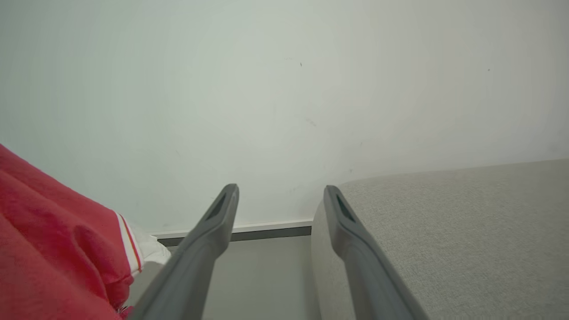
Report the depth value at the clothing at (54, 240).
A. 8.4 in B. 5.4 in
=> A
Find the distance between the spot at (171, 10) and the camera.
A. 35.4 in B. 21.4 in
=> B
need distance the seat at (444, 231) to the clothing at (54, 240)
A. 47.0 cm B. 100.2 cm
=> A
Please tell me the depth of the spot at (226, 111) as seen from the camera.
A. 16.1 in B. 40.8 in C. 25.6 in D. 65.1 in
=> C
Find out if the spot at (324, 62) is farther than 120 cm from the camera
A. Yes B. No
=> B
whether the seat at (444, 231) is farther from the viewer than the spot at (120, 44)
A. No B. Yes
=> A
